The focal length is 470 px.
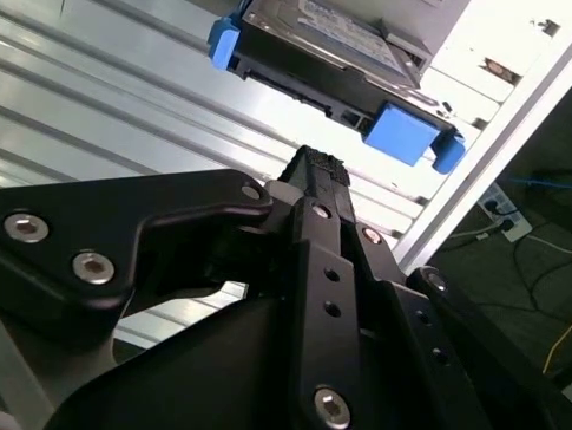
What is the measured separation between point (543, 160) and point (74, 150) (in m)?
1.219

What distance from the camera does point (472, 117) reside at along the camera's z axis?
0.363 metres

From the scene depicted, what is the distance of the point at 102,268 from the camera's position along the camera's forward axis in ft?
0.243

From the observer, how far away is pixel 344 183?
0.158 meters

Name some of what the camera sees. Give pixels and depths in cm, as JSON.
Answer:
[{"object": "disk", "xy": [324, 52], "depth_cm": 19.1}]

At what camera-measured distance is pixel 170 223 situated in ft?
0.307

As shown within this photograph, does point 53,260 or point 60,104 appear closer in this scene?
point 53,260

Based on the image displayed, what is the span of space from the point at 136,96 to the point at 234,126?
0.260 ft

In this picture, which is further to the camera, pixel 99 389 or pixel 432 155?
pixel 432 155

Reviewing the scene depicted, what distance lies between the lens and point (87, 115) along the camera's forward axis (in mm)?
371

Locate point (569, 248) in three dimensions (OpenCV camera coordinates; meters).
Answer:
(0.864, 0.102, 1.418)

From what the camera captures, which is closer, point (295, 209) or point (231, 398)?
point (231, 398)

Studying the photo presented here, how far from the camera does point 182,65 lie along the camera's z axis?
1.136 ft

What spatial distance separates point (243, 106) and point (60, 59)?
0.141 meters

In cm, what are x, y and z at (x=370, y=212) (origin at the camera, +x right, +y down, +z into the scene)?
(7.5, -0.3, 41.2)

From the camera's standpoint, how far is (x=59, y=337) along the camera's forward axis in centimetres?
7.1

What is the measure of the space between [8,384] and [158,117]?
0.322m

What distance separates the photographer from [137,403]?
6.2 cm
